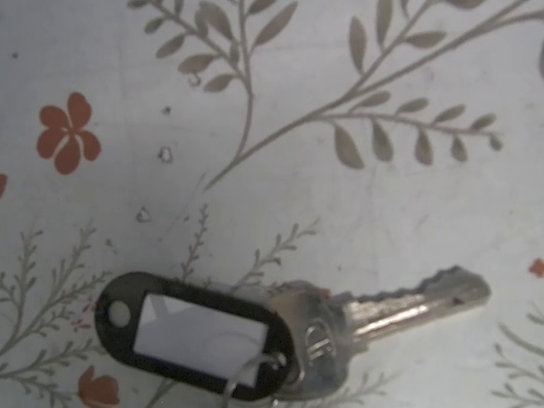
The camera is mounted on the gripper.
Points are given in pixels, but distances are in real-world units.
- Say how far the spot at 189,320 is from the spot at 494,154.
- about 75 mm
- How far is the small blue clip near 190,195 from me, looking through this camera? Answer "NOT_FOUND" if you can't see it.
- NOT_FOUND
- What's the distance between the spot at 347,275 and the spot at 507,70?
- about 51 mm
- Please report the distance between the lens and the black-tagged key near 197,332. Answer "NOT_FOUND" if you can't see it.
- about 95 mm
